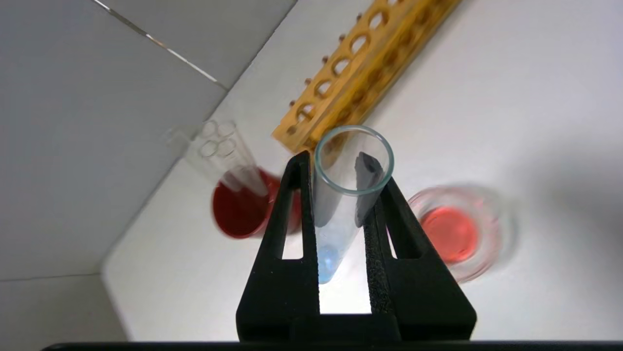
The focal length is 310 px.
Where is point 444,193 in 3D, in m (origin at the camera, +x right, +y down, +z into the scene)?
(0.144, 0.021, 0.332)

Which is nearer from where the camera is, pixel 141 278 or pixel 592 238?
pixel 592 238

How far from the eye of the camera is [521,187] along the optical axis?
0.30m

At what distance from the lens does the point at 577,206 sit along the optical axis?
28.1 centimetres

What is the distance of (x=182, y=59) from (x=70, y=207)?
26.7cm

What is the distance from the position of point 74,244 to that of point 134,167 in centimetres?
16.1

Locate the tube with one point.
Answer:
[340, 214]

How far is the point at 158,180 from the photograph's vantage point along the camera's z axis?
0.52 m

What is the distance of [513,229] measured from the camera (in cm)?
29.8

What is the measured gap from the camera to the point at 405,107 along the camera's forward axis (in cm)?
37.2

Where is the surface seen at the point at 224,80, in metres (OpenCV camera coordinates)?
(-0.130, -0.144, 0.485)

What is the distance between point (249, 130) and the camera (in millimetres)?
467

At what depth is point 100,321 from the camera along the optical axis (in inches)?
24.44

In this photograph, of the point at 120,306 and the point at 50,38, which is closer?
the point at 50,38

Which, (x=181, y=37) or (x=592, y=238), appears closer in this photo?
(x=592, y=238)

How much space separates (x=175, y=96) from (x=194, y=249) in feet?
0.73

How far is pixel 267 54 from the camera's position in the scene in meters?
0.48

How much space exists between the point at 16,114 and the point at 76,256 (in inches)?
10.76
